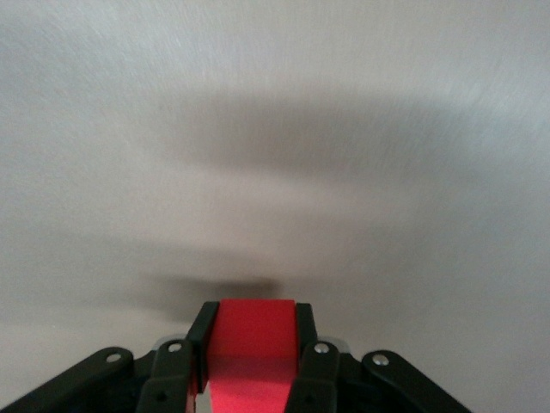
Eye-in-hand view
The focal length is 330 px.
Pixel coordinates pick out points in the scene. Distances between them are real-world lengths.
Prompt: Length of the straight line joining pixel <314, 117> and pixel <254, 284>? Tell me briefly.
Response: As the crow flies, pixel <314, 117> to pixel <254, 284> is 3.5 in.

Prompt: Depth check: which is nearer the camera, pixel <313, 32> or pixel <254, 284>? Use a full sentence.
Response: Looking at pixel <313, 32> and pixel <254, 284>, what sits nearer the lens is pixel <313, 32>.

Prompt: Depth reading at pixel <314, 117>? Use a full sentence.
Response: The distance between the camera and pixel <314, 117> comes out to 5.7 in.

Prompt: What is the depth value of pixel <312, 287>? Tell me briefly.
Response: The distance from the camera to pixel <312, 287> is 7.0 in.

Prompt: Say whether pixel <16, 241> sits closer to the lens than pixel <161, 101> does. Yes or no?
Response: no

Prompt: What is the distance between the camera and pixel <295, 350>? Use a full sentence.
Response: From where the picture was taken, pixel <295, 350> is about 5.2 in away.

